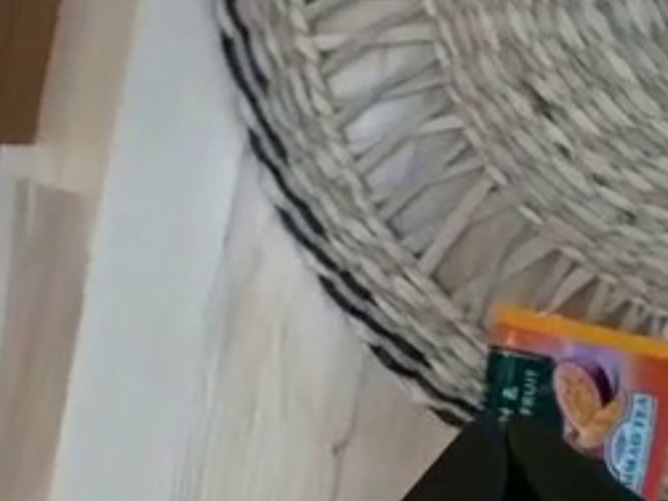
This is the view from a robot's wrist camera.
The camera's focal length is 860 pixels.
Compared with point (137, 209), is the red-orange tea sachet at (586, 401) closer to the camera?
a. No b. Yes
b.
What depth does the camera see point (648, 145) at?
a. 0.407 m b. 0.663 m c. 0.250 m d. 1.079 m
c.
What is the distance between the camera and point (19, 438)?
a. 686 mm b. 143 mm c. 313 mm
c.
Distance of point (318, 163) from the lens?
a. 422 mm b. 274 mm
b.
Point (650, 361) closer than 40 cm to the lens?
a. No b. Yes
b.
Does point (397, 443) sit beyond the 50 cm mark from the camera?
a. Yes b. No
b.
